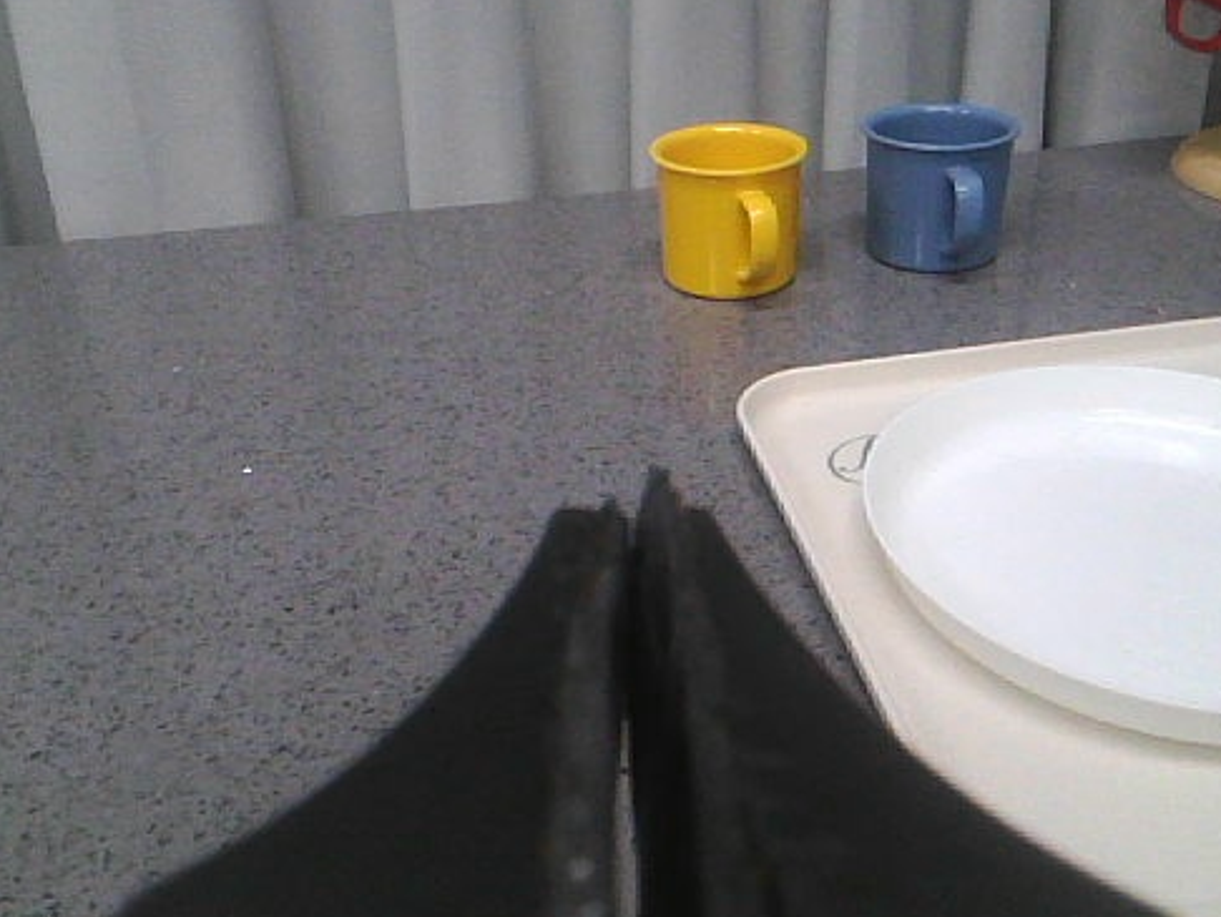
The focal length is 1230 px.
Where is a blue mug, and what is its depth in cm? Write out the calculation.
Location: (933, 157)
Edge pixels: (868, 187), (1006, 187)
Span in the image = 1006 - 868 = 138 px
Actual span ≈ 6.6 cm
Distance from the camera = focal length * actual span / span in the image = 1230 * 6.6 / 138 = 58.8 cm
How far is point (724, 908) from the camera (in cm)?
6.3
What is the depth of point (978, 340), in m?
0.543
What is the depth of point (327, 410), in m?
0.505
